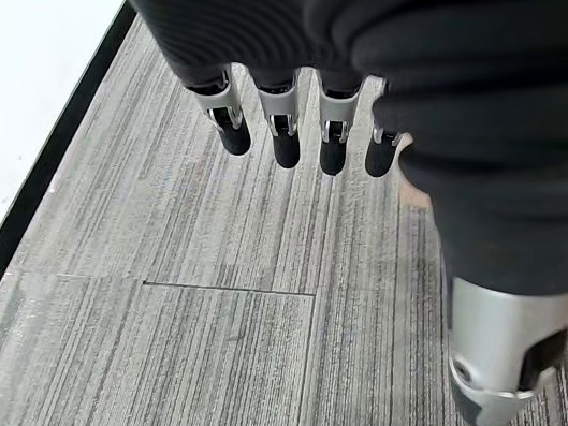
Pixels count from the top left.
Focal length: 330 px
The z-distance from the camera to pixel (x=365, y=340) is 16.7 in.
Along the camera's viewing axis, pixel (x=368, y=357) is 16.3 in out.
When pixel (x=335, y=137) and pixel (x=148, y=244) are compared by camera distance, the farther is pixel (x=148, y=244).
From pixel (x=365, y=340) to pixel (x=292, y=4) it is 16.8 in.
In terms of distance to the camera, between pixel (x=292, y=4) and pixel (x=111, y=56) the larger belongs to pixel (x=111, y=56).
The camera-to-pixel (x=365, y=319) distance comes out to 17.3 in.
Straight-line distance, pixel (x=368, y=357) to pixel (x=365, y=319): 2.0 in.
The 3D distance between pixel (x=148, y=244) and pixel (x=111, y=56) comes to 25.2 in.
